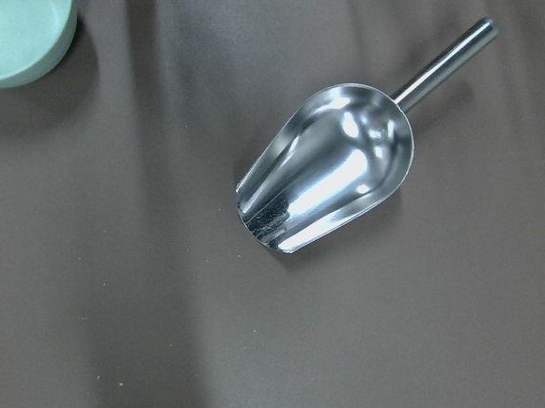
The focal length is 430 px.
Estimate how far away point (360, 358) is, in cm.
35.4
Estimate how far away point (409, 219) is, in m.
0.36
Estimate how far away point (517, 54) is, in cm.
37.1
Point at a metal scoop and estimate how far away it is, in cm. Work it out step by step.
Pixel: (329, 168)
Edge pixels: (332, 87), (410, 165)
Apparent size = sqrt((410 - 332)^2 + (165 - 87)^2) = 110 px
Physical size ≈ 8.4 cm
Depth = focal length * physical size / apparent size = 430 * 8.4 / 110 = 32.8 cm
